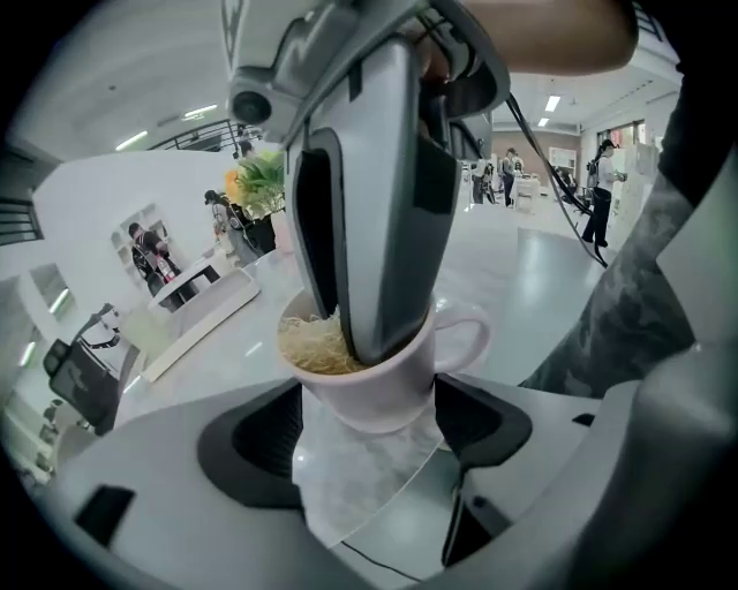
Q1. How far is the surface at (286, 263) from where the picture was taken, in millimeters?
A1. 429 millimeters

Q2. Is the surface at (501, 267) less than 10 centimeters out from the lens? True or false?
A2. false

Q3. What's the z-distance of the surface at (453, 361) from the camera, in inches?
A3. 6 inches

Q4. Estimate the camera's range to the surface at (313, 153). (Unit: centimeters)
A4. 7 centimeters

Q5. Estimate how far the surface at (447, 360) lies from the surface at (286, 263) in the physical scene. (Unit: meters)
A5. 0.43 meters

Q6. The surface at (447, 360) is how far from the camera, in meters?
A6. 0.14 meters

